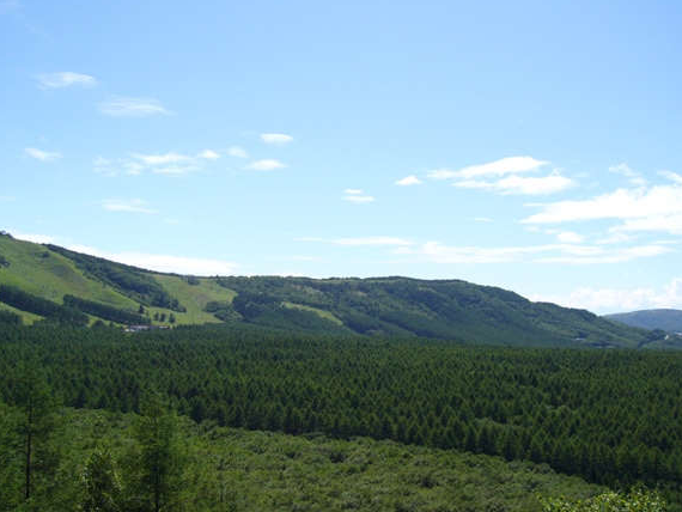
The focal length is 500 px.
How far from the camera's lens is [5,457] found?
1200 inches

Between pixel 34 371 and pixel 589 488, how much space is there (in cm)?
6183

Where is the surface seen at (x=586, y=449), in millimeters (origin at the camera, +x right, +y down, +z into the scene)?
(34214, 26925, 70608)

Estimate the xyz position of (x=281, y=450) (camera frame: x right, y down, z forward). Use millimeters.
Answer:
(-9110, 29831, 76855)

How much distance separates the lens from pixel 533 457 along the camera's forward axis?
74.0 m

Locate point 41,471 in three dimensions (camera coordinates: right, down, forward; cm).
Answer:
(-2179, 1570, 3605)

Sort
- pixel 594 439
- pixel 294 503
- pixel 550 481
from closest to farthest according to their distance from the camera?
1. pixel 294 503
2. pixel 550 481
3. pixel 594 439

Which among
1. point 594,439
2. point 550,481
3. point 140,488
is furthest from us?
point 594,439

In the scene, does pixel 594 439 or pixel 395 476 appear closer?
pixel 395 476

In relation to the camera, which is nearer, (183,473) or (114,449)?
(183,473)

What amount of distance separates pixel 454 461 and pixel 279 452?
25.8m

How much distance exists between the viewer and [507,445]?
249ft

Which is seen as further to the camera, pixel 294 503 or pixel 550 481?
pixel 550 481

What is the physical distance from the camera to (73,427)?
2887 inches

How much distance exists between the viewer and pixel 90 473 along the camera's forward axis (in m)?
30.3

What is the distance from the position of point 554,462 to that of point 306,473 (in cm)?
3530

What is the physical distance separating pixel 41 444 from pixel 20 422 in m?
2.23

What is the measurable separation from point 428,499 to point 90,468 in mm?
38751

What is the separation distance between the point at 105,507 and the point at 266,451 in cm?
5017

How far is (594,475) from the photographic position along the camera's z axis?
69.2 metres

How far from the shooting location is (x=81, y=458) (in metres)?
47.6

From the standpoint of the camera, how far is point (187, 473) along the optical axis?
32.5 m

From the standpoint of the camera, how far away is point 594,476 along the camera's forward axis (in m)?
69.0
